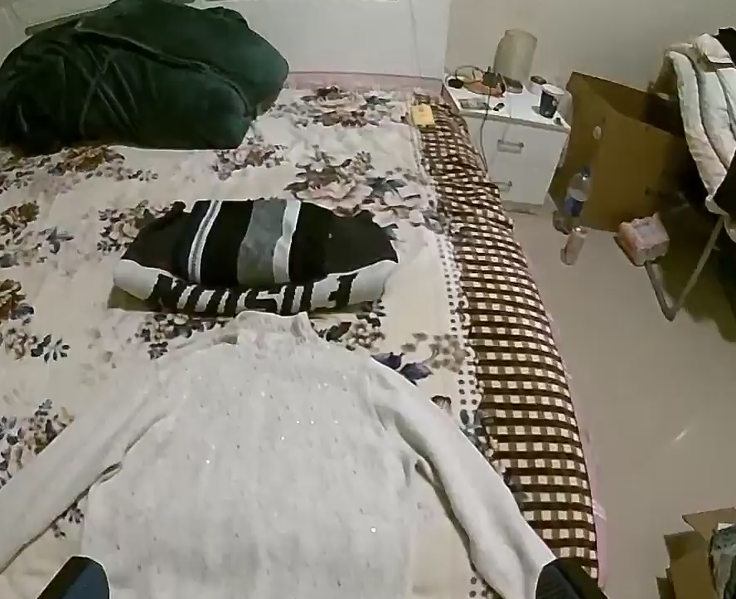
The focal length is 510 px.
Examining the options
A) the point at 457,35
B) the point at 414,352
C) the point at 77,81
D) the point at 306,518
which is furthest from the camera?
the point at 457,35

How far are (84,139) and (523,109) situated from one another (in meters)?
1.722

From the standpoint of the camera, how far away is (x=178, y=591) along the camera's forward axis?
660 millimetres

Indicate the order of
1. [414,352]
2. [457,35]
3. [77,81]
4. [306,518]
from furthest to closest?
[457,35] > [77,81] > [414,352] > [306,518]

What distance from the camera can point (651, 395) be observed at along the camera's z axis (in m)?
1.721

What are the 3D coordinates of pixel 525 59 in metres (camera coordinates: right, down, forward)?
(0.730, -1.144, 2.115)

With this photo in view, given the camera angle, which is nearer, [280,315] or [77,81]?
[280,315]

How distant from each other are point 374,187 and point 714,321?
1827 millimetres

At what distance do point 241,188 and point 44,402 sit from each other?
780 millimetres

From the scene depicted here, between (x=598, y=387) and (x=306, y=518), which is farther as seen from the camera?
(x=598, y=387)

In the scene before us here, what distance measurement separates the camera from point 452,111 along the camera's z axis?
1.870 meters

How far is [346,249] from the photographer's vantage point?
1.089 m

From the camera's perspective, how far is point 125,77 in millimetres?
1439

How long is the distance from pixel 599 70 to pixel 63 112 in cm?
235.3

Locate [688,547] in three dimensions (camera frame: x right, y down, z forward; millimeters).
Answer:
(1085, 731, 1288)

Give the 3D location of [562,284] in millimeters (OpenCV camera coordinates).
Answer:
(822, -94, 2067)

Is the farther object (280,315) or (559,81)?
(559,81)

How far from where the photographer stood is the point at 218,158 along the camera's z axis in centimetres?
148.2

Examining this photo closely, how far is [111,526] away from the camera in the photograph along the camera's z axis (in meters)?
0.698

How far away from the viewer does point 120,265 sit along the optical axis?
99.4 centimetres

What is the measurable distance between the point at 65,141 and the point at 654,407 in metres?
2.302

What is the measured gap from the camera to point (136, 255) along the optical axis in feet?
3.426

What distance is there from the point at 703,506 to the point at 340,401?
4.708ft
